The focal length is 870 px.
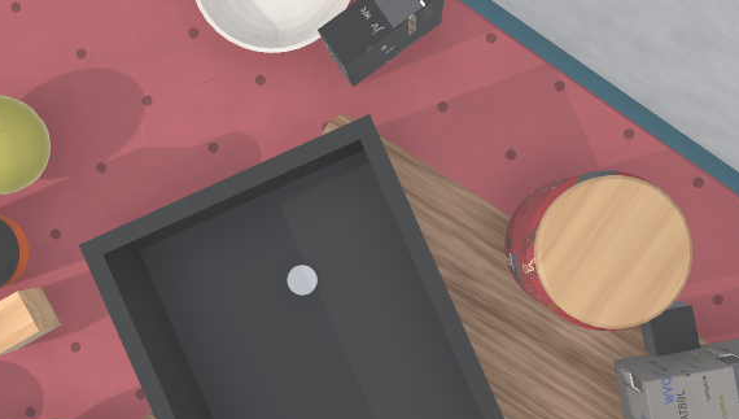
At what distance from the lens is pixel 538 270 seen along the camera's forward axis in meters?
0.47

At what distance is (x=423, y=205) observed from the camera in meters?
0.61

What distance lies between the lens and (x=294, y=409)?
61.1 centimetres

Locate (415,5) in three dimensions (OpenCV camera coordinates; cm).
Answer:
(2.8, -12.3, 53.0)

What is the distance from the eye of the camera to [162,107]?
62.1 cm

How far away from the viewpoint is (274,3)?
61.4 cm

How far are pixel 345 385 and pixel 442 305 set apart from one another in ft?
0.38

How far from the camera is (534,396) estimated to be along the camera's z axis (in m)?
0.60

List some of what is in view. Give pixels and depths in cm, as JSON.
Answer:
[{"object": "jar", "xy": [600, 249], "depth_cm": 46.5}, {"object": "coin", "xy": [302, 279], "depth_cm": 61.0}, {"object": "box", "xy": [384, 21], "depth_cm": 53.1}, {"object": "block", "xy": [672, 331], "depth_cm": 57.3}]

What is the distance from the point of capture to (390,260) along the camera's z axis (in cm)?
60.9

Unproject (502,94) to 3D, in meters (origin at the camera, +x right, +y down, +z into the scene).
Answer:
(0.092, -0.080, 0.609)

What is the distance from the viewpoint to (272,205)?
613 millimetres
